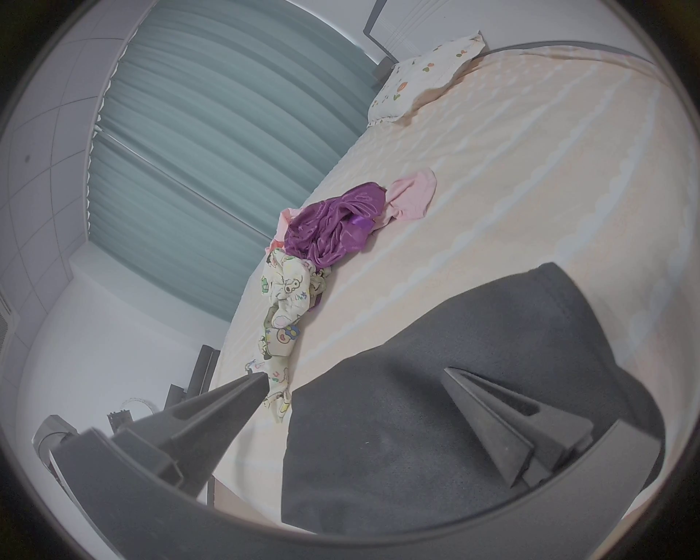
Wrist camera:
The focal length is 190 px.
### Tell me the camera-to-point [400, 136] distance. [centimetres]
~44 cm

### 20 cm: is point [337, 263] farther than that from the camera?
Yep

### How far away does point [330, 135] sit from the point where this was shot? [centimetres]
~121 cm

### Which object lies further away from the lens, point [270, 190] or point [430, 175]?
Point [270, 190]

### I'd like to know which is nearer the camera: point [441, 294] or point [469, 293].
Point [469, 293]

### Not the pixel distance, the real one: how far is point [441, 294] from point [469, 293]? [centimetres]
~5 cm

